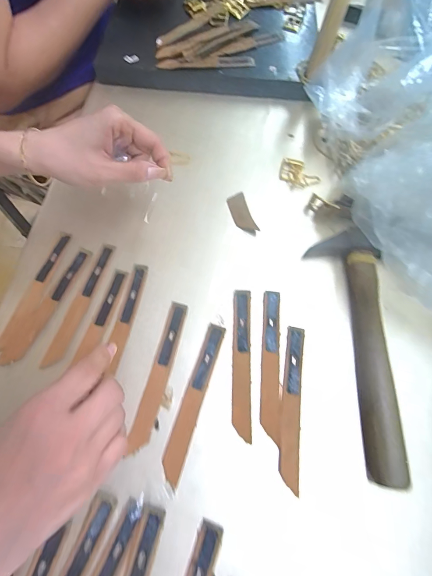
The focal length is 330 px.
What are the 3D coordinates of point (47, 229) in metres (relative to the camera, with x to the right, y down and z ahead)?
(-0.179, -0.063, 0.325)

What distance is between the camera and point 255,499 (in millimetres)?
268

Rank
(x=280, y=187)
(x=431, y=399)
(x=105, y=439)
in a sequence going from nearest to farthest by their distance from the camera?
1. (x=105, y=439)
2. (x=431, y=399)
3. (x=280, y=187)

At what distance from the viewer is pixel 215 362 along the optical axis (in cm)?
29.5

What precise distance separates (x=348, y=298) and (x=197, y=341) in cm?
15.1

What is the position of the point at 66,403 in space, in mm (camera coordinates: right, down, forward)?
(-91, 68, 200)

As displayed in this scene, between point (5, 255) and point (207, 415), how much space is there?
3.588 feet

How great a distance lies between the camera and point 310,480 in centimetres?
27.5

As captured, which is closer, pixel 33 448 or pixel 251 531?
pixel 33 448

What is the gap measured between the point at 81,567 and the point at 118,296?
19.6 cm

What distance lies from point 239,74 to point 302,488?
446mm

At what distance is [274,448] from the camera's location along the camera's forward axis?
0.280 meters

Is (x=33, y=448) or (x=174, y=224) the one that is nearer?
(x=33, y=448)

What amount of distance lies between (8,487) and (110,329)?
137 mm

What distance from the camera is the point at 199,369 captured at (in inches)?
11.53

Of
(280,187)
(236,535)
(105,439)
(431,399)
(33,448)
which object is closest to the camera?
(33,448)

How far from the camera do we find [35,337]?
0.958 feet

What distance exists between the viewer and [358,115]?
1.072 ft

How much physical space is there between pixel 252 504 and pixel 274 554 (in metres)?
0.031

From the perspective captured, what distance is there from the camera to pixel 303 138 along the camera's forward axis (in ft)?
1.294

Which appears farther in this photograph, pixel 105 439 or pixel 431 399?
pixel 431 399

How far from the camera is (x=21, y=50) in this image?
0.357 meters

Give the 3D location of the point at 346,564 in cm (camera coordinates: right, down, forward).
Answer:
(8.9, 19.1, 26.1)
